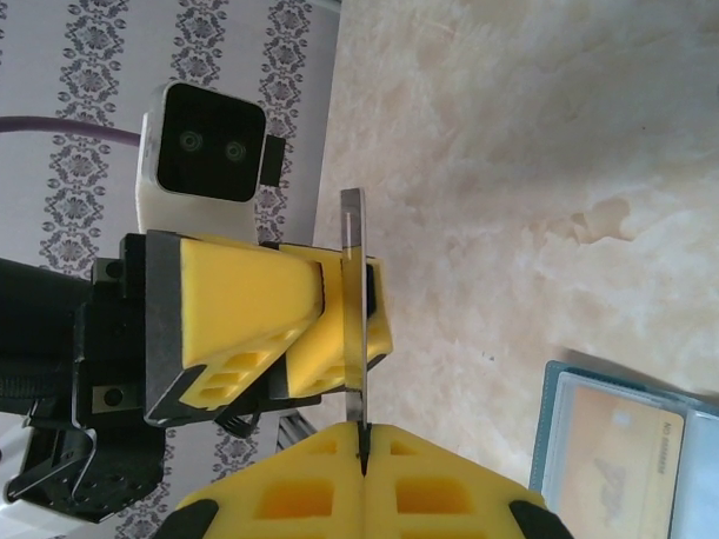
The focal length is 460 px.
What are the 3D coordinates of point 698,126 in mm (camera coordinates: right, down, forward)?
(173, -73, 232)

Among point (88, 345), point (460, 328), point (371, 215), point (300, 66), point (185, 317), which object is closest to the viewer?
point (185, 317)

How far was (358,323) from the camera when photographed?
0.302 feet

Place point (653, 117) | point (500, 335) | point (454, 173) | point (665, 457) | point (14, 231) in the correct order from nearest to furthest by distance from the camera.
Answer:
point (665, 457) < point (653, 117) < point (500, 335) < point (454, 173) < point (14, 231)

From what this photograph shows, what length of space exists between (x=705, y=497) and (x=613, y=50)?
25.0 centimetres

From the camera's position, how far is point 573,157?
301 millimetres

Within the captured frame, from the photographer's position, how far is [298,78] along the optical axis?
2.558ft

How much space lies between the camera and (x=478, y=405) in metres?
0.36

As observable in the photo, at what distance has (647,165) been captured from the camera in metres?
0.25

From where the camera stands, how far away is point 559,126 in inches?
12.38

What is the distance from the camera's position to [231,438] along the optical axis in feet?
2.51

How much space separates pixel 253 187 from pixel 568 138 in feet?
0.72

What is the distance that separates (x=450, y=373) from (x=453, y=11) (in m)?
0.34

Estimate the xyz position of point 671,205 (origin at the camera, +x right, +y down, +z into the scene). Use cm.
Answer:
(16.4, -3.4, 24.0)

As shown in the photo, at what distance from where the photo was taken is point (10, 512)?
0.830ft

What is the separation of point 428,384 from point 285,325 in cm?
32.6

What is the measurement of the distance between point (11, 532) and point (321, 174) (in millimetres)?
577

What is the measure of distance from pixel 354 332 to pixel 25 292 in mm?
184

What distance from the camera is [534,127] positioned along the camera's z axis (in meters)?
0.34

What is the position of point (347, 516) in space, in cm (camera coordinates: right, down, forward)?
(-0.2, 3.2, 6.0)

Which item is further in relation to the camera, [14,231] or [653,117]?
[14,231]

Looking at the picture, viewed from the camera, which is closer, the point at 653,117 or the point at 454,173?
the point at 653,117

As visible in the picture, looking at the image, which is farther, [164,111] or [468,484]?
[164,111]
